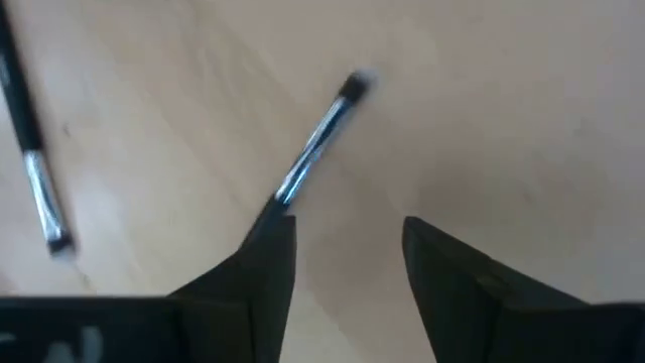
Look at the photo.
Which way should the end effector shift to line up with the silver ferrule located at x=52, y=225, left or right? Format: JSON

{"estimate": "left"}

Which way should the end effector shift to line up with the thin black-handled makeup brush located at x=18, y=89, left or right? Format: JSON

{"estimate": "left"}

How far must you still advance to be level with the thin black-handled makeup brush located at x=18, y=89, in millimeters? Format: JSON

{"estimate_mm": 59}

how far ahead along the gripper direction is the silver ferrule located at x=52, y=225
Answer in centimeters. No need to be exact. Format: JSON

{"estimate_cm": 4}

